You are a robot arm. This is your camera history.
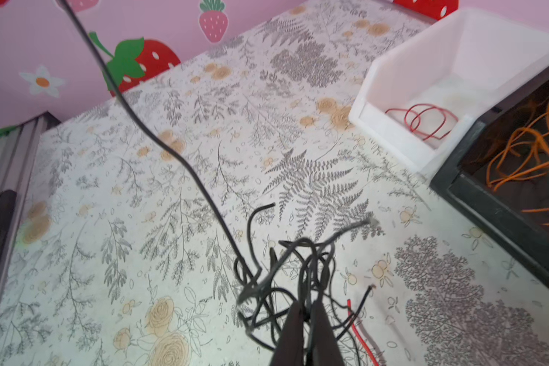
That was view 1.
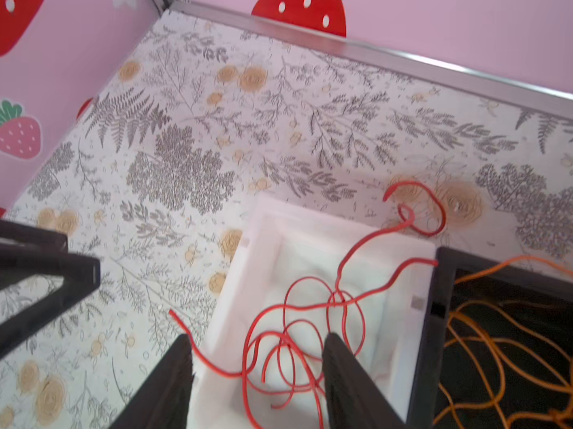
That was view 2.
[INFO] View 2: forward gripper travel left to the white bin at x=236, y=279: 8.8 centimeters.
